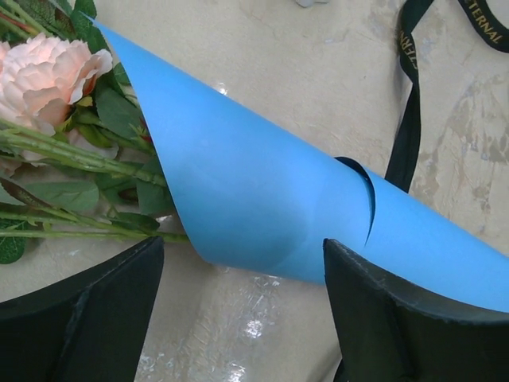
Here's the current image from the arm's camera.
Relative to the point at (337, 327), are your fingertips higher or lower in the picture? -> higher
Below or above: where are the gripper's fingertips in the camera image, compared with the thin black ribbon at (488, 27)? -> below
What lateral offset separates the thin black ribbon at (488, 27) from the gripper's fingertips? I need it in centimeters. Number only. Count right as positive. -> +25.4
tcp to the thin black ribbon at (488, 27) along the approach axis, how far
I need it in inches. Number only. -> 10.5
